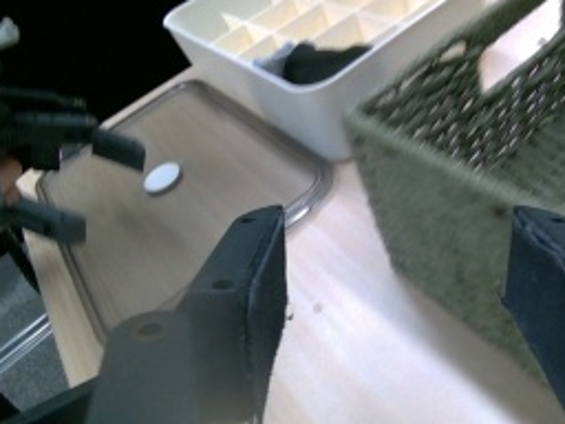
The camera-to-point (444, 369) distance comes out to 23.6 centimeters.
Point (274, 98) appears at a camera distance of 37.7 centimeters.
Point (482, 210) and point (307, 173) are 22.7 centimeters apart.
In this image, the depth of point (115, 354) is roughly 6.8 centimeters.
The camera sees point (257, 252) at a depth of 8.6 centimeters.
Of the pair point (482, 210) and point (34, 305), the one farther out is point (34, 305).
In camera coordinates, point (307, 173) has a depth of 38.4 centimeters.
